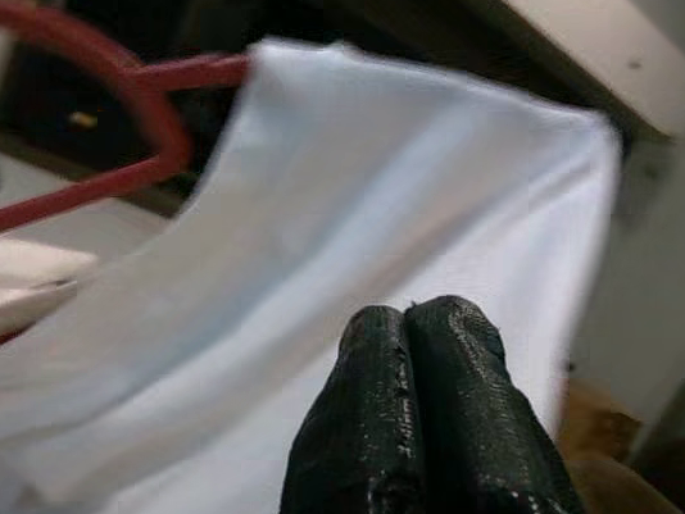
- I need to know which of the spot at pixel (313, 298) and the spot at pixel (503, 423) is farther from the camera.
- the spot at pixel (313, 298)
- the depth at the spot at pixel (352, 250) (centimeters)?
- 16.2 centimeters
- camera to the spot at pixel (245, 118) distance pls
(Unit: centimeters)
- 15.0 centimeters
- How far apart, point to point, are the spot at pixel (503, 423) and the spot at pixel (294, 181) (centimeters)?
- 11.2 centimeters
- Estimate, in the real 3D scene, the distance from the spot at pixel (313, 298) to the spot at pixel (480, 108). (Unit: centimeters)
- 7.8 centimeters
